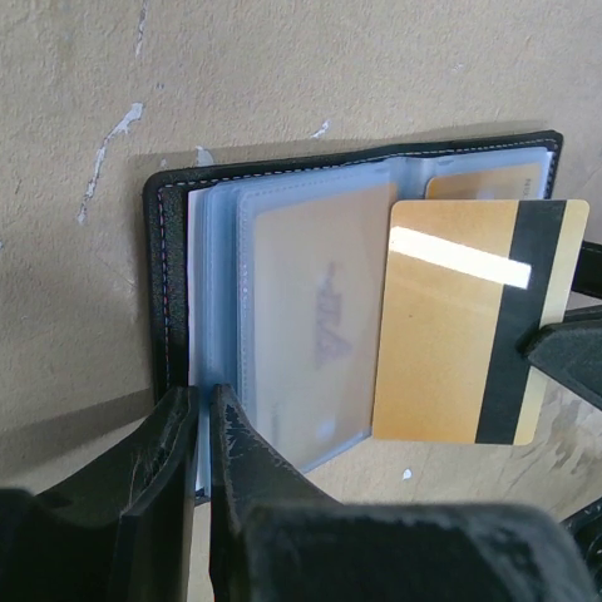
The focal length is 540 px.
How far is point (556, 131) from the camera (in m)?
0.196
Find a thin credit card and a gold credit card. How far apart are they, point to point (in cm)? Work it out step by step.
Thin credit card: at (317, 269), depth ≈ 14.9 cm
Gold credit card: at (483, 253), depth ≈ 15.9 cm
Difference in the image plane ≈ 5.1 cm
Depth difference = 15.9 - 14.9 = 1.0 cm
Straight-line distance = √(difference in the image plane² + depth difference²) = √(5.1² + 1.0²) = 5.2 cm
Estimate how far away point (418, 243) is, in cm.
16.0
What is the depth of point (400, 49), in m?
0.153
